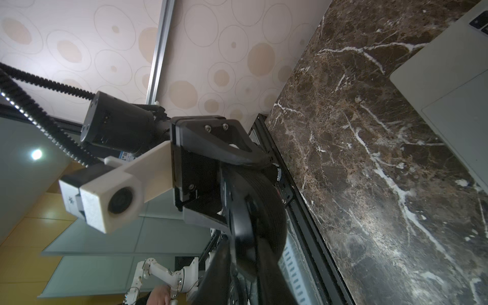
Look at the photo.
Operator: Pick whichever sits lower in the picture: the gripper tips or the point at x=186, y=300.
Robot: the point at x=186, y=300
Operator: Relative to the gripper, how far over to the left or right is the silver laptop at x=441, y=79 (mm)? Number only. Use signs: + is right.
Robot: 277
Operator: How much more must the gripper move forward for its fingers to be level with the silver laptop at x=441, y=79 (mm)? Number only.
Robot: 196
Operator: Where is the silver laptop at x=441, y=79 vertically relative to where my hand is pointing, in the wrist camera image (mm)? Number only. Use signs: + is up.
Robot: 65
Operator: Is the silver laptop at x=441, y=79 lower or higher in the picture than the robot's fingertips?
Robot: higher
